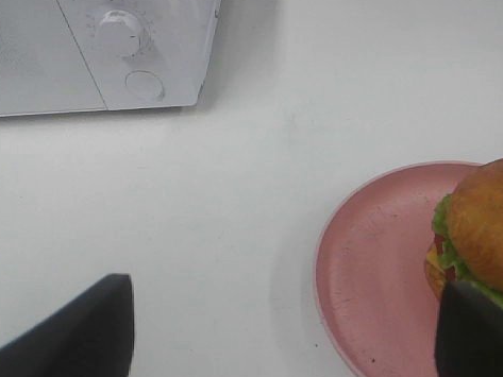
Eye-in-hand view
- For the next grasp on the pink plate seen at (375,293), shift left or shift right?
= right
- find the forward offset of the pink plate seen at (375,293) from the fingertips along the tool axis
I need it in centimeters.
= 22.2
